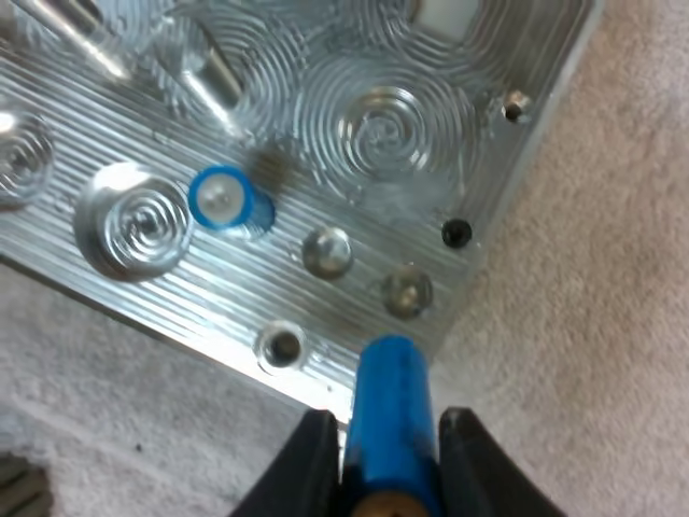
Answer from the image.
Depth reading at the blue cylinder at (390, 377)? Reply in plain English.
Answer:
About 135 mm.
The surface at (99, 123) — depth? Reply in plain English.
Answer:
Its depth is about 227 mm.
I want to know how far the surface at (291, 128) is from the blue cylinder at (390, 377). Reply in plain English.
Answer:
I get 120 mm.
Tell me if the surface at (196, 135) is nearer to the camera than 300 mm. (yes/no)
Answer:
yes
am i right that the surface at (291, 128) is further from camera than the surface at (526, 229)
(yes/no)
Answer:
no
